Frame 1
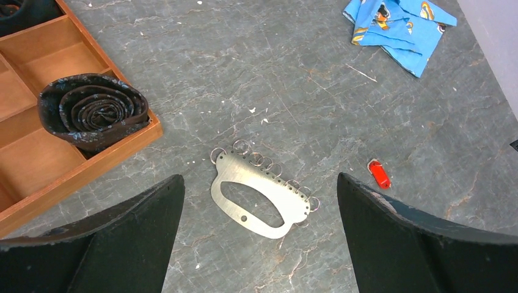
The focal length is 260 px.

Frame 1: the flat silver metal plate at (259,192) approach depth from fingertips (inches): 4.2
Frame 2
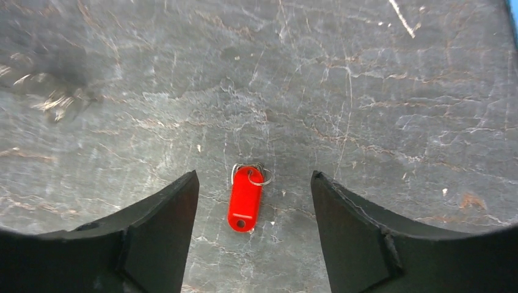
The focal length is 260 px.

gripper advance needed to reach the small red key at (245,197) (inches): 0.5
